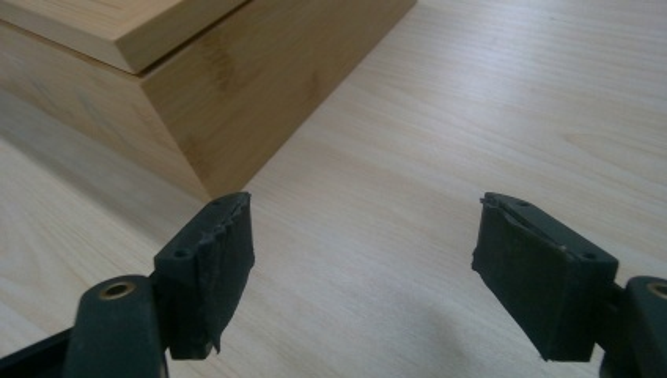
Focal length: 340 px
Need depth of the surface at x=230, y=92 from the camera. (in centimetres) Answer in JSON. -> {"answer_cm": 13.9}
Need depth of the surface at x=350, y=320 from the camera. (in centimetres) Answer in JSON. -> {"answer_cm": 13.2}
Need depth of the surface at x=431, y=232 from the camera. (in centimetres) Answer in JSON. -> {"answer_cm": 15.1}
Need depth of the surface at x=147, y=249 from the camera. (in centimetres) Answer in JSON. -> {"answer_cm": 15.6}
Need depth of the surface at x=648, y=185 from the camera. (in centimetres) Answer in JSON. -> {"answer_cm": 15.7}
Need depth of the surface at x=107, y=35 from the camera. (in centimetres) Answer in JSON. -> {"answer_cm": 9.7}
